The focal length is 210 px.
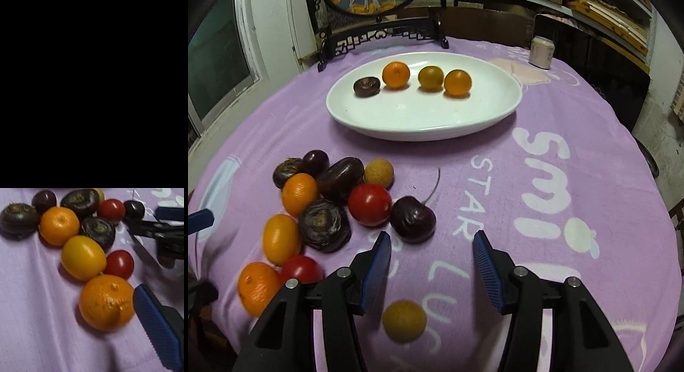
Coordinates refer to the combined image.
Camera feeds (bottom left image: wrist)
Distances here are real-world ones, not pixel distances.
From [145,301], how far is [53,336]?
79 mm

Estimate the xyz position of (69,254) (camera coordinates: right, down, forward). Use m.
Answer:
(-0.019, -0.021, 0.172)

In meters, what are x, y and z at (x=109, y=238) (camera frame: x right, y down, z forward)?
(0.018, -0.040, 0.202)

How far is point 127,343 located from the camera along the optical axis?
168 millimetres

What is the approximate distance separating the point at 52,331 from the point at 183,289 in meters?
0.143

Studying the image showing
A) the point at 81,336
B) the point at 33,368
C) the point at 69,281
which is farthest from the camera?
the point at 69,281

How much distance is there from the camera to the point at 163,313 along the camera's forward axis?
93mm

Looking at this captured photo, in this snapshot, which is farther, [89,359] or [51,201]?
[51,201]

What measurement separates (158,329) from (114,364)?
77 mm

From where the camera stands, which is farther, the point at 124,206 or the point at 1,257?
the point at 124,206

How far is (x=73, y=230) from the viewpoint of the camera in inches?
7.46

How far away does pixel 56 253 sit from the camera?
196mm

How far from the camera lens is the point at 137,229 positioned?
22.4cm

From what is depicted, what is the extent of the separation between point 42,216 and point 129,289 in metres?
0.106

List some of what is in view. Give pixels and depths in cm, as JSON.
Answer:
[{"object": "big orange", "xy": [107, 303], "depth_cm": 14.7}]

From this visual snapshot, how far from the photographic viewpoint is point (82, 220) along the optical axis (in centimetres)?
20.8

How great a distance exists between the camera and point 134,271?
213 millimetres

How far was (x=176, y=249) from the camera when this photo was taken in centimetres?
16.8
